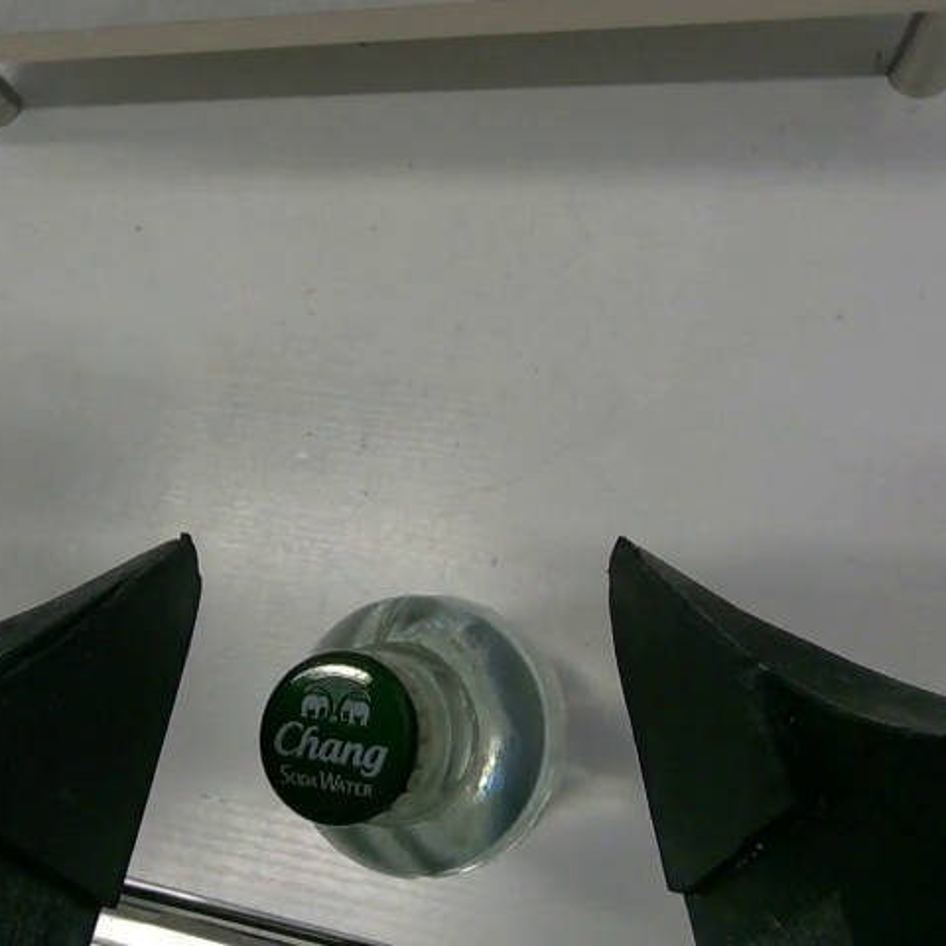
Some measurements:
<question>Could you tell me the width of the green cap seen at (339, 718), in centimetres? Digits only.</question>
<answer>2.6</answer>
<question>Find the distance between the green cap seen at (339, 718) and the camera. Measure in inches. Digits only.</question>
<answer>4.8</answer>
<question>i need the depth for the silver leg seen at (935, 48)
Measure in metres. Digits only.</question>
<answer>0.295</answer>
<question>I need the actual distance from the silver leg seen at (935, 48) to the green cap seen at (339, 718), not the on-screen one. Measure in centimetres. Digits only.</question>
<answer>33.8</answer>
